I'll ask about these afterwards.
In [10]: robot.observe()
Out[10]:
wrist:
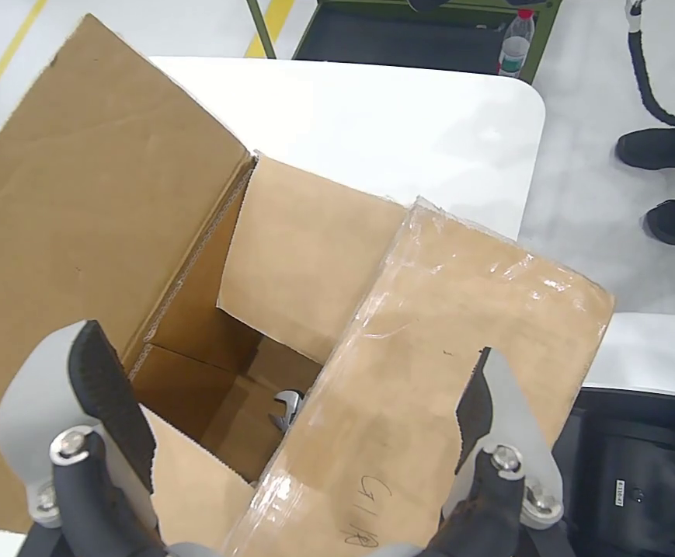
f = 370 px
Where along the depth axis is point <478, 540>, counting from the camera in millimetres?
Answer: approx. 67 millimeters
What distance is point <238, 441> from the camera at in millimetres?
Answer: approx. 349 millimeters
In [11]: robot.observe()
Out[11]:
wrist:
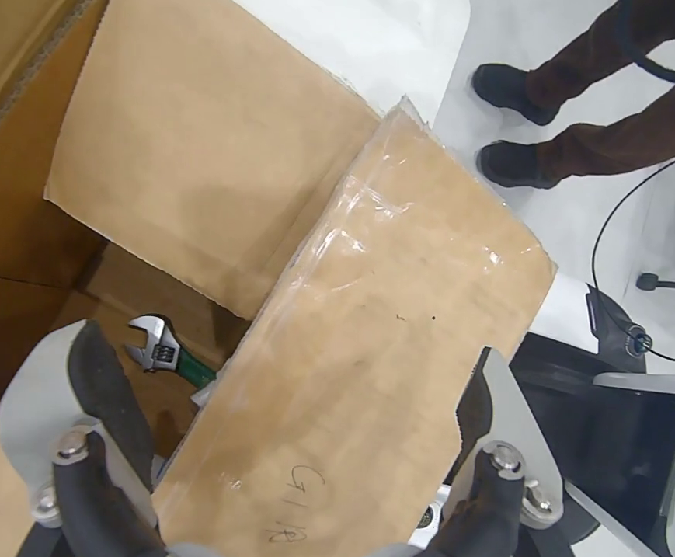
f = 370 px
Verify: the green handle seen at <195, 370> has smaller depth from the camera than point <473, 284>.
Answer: no
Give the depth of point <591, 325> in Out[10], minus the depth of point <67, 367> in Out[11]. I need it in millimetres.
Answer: 115 millimeters
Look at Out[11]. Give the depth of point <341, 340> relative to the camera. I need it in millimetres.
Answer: approx. 156 millimeters
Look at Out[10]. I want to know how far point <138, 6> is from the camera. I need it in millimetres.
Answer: approx. 1756 millimeters
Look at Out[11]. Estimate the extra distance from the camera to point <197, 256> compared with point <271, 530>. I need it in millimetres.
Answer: approx. 43 millimeters
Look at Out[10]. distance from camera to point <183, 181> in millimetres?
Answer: approx. 250 millimeters
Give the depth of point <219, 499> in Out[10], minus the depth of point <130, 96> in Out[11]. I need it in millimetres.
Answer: 25 millimeters
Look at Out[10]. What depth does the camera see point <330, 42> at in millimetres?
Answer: approx. 1229 millimeters
